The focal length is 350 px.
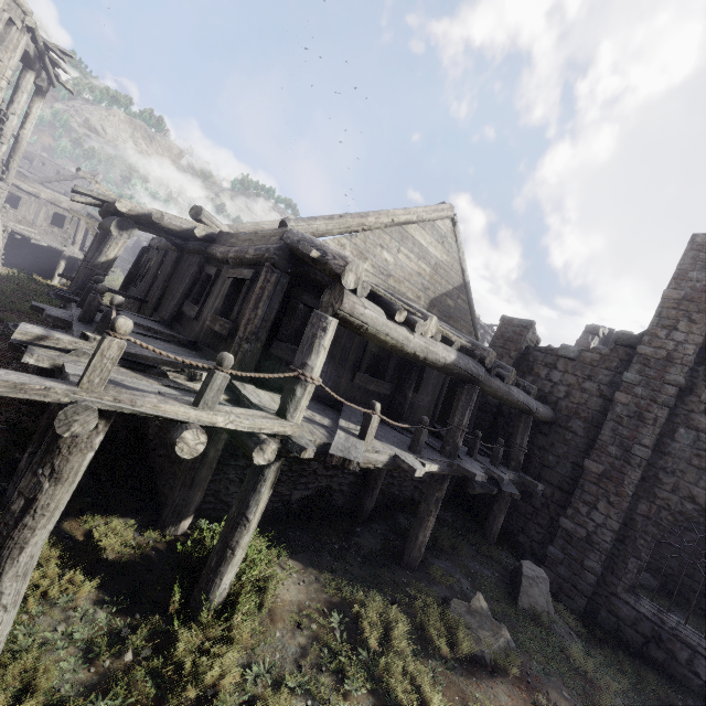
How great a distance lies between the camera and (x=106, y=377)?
11.6ft

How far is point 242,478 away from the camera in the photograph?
7242mm

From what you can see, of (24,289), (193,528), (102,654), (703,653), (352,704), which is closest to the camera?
(102,654)

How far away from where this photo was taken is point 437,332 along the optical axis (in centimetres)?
715

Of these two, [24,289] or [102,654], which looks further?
[24,289]

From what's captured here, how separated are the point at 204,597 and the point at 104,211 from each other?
11335 mm

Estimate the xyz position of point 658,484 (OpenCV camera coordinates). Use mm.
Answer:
(8755, 3784, 10133)

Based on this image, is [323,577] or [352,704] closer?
[352,704]

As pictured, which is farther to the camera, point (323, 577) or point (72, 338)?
point (323, 577)

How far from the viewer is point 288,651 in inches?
196

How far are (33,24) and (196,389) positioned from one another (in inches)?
665

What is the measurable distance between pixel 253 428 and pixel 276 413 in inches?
26.6

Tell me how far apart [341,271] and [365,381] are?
4.09m

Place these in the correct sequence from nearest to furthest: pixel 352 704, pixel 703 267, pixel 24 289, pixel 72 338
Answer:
pixel 352 704, pixel 72 338, pixel 703 267, pixel 24 289

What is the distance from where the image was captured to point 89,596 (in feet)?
15.3

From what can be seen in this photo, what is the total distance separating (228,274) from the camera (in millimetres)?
8016

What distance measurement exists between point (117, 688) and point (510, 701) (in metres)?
5.33

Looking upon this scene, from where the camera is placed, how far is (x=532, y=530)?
11891mm

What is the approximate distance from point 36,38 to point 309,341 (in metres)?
18.1

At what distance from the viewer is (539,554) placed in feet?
37.8

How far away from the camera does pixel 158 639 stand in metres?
4.43

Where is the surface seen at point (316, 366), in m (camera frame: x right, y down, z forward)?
(-0.54, 0.20, 5.16)

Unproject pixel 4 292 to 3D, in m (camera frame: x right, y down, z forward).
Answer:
(-15.51, -2.68, 15.73)
